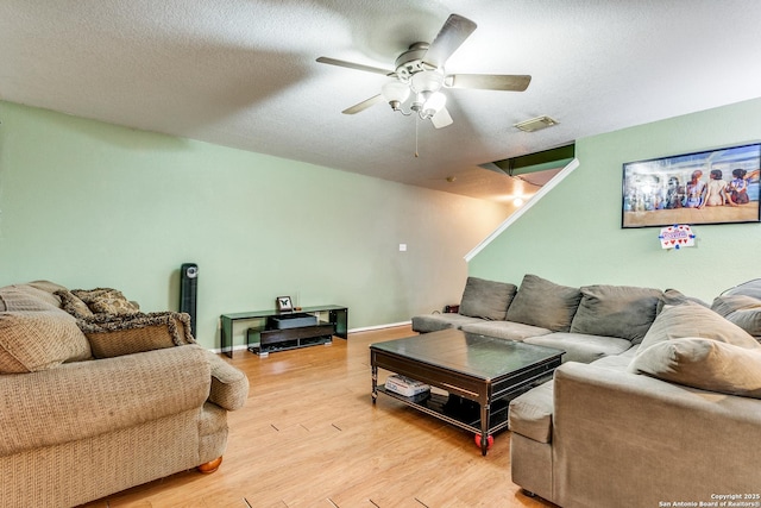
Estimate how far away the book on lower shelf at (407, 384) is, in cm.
246.1
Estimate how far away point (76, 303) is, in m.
2.428
